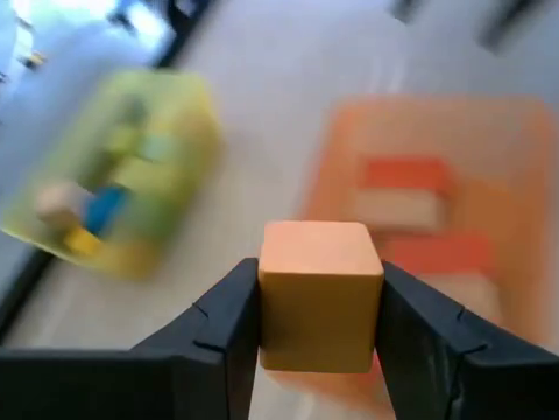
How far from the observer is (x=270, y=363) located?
9.6 cm

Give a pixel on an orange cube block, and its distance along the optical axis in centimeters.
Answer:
(319,293), 8.9 centimeters

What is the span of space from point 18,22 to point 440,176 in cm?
386.2

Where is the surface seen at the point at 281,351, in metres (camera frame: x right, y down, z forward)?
(0.000, 0.036, 0.094)

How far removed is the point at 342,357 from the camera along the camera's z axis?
0.311 ft

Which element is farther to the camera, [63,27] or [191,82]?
[63,27]

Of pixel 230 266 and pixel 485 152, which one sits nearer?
pixel 485 152

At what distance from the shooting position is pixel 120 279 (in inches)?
12.86

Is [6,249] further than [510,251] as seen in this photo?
Yes

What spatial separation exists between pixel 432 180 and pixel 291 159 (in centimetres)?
12.2

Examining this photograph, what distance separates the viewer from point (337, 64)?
37.9 centimetres

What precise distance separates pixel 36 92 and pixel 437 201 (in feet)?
9.245

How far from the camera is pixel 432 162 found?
10.67 inches

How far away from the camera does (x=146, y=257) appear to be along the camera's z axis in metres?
0.307

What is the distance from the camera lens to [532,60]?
312 mm

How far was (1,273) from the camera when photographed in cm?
162.0

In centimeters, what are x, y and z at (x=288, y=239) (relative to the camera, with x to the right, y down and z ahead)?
(0.2, 0.8, 10.4)

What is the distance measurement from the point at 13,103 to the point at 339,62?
277.8 centimetres
